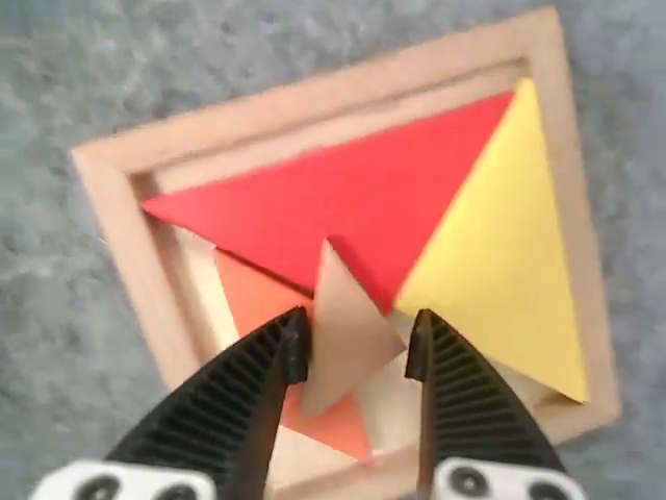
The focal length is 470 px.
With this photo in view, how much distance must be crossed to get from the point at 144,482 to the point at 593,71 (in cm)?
14.2

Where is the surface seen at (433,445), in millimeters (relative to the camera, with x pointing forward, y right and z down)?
(82, 16, 34)

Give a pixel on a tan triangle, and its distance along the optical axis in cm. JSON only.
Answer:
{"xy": [349, 324], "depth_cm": 12.3}

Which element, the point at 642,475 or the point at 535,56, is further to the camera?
the point at 642,475

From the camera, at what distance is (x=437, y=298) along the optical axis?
13.2 cm

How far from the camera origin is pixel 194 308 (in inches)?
5.03

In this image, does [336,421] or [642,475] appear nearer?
[336,421]

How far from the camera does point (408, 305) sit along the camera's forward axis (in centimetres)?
13.1

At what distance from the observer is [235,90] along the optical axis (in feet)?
0.39

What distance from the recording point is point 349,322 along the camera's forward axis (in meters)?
0.12

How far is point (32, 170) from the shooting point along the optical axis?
118mm

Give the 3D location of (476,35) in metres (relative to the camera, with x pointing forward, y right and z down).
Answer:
(0.117, 0.033, -0.053)

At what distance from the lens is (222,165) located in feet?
0.39

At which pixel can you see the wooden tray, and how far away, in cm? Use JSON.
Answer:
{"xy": [120, 245], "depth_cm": 11.8}

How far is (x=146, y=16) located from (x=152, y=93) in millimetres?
18

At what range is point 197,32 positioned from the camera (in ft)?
0.38

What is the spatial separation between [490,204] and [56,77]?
114mm

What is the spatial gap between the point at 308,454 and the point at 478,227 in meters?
0.08
